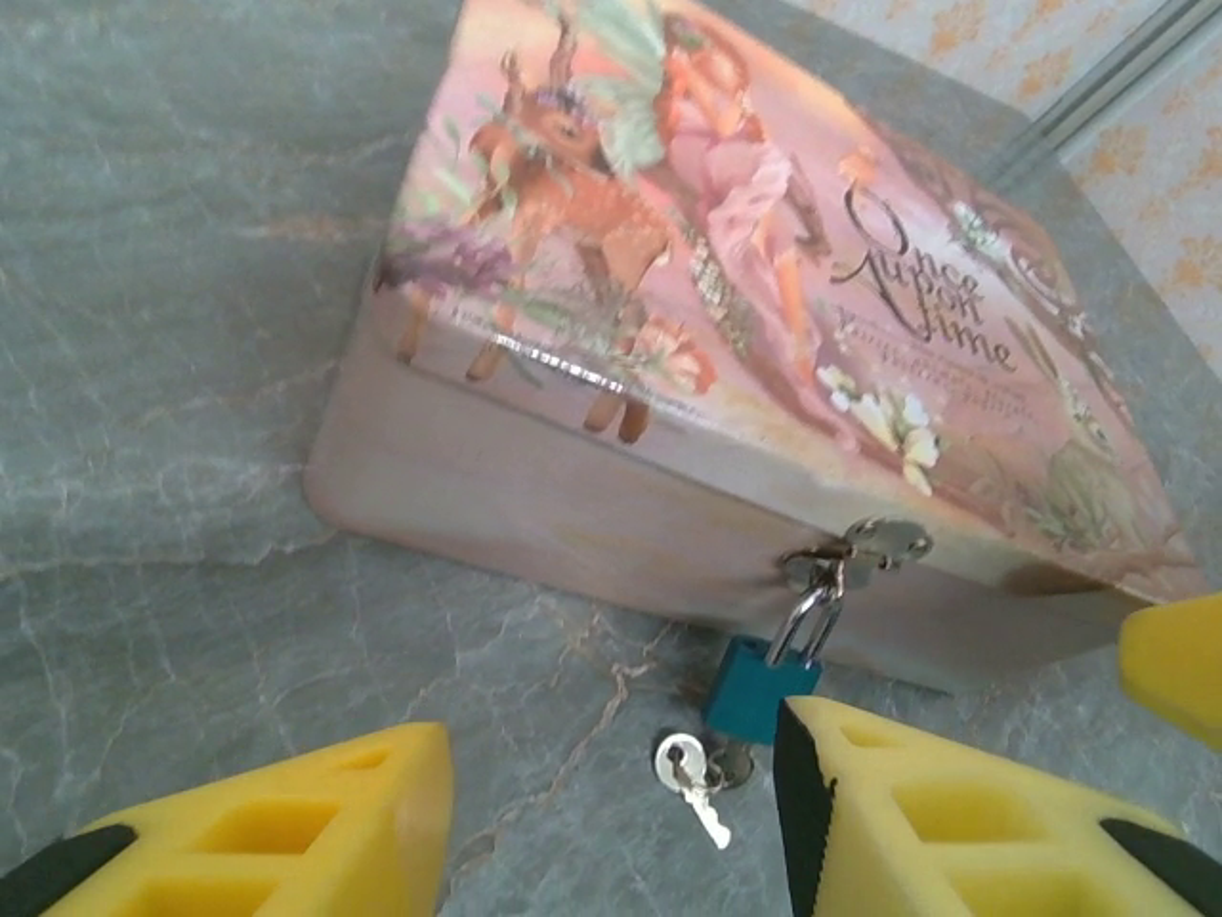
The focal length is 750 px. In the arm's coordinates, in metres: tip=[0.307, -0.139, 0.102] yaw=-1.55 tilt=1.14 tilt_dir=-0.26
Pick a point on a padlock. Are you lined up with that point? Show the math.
Padlock: at (760, 673)
Where the gripper would land if lowered vertically: (395, 839)
Error right in the image: about 0.078 m
Error up in the image: about 0.040 m
Image right, in the arm's axes = (cos(yaw), sin(yaw)) = (cos(-1.55), sin(-1.55)) = (0.021, -1.000)
Image up, in the arm's axes = (-sin(yaw), cos(yaw)) = (1.000, 0.021)
Move = error right * image right + error up * image up = 0.078 * (0.021, -1.000) + 0.040 * (1.000, 0.021) = (0.042, -0.077) m
Goal = tip + move = (0.307, -0.139) + (0.042, -0.077) = (0.349, -0.216) m
Distance to move = sqrt(0.042^2 + (-0.077)^2) = 0.088 m
Lined up (within 0.02 m)? 0.088 >= 0.02, so no
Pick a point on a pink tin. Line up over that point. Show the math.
Pink tin: at (690, 323)
Where the gripper would land if lowered vertically: (395, 839)
Error right in the image: about 0.022 m
Error up in the image: about 0.088 m
Image right, in the arm's axes = (cos(yaw), sin(yaw)) = (cos(-1.55), sin(-1.55)) = (0.021, -1.000)
Image up, in the arm's axes = (-sin(yaw), cos(yaw)) = (1.000, 0.021)
Move = error right * image right + error up * image up = 0.022 * (0.021, -1.000) + 0.088 * (1.000, 0.021) = (0.088, -0.020) m
Goal = tip + move = (0.307, -0.139) + (0.088, -0.020) = (0.395, -0.159) m
Distance to move = sqrt(0.088^2 + (-0.020)^2) = 0.090 m
Lined up to begin with (within 0.02 m)? 0.090 >= 0.02, so no
